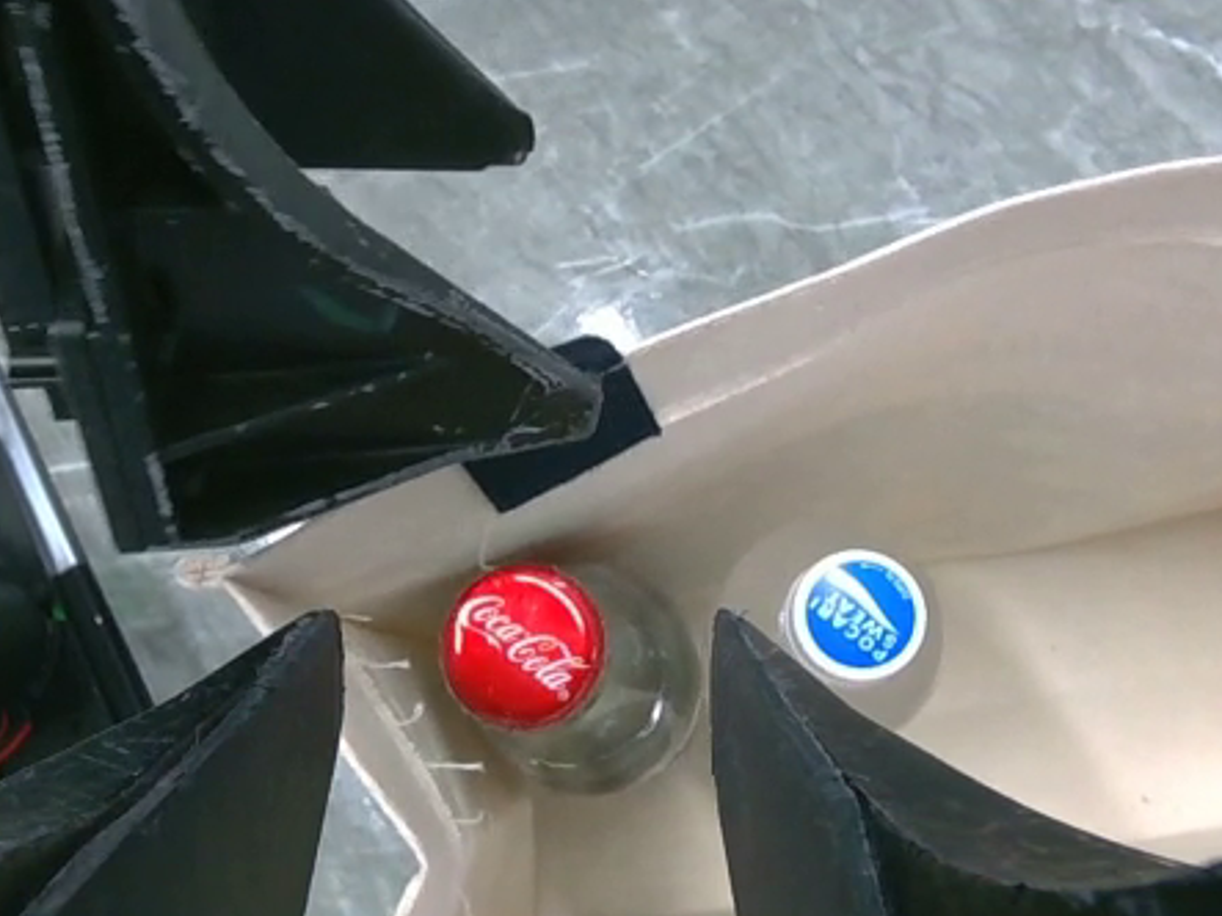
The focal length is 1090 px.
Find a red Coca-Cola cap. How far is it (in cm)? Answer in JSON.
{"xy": [522, 646], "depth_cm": 17.3}
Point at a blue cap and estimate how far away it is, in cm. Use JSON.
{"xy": [853, 619], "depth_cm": 24.2}
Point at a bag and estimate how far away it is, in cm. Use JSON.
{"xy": [1129, 420], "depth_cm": 30.5}
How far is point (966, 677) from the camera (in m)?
0.433
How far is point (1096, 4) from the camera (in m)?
0.485
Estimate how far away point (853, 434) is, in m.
0.297
